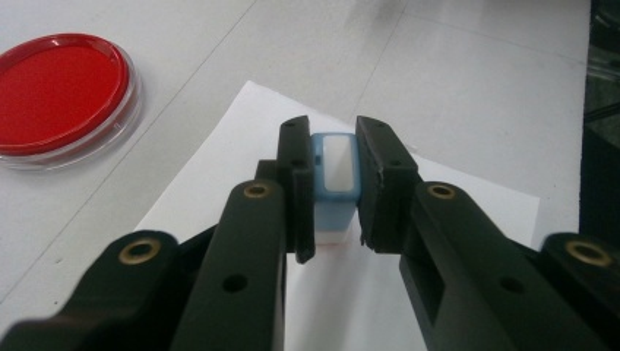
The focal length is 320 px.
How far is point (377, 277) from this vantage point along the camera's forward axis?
0.125 m

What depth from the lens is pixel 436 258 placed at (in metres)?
0.068

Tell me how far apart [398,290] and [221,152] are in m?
0.099

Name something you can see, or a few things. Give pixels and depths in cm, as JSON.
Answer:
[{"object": "blue stamp", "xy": [335, 170], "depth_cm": 10.2}, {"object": "red dish", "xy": [59, 91], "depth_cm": 15.6}]

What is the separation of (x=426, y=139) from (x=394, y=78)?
4.2 cm

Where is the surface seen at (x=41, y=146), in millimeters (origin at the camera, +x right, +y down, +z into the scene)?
(-117, -13, 138)

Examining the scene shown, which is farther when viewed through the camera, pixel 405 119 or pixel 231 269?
pixel 405 119

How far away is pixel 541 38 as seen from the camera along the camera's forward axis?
0.190 meters

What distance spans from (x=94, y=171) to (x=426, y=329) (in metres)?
0.153

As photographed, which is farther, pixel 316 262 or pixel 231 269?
pixel 316 262

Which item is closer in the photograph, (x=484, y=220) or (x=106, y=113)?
(x=484, y=220)

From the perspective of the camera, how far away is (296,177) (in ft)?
0.276

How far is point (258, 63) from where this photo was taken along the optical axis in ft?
0.591

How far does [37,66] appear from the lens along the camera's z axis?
0.163 meters

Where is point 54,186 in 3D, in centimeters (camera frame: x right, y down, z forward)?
(-11.7, 0.5, 14.4)

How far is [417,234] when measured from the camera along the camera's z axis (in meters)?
0.080

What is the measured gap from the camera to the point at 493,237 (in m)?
0.064

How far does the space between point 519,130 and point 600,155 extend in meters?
0.163
